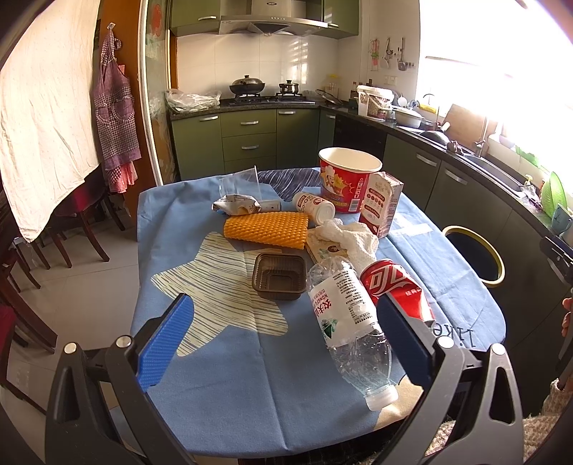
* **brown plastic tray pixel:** x=279, y=275
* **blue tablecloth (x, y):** x=229, y=376
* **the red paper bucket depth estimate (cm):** 39.3
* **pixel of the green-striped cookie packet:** Not found
